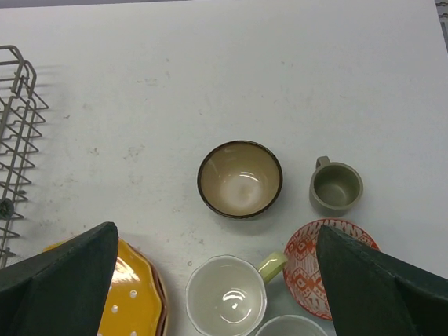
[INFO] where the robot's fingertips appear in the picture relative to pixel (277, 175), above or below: below
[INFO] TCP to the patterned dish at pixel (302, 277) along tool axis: 0.107m
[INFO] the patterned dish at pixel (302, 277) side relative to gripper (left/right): right
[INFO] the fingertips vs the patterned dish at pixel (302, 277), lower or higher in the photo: higher
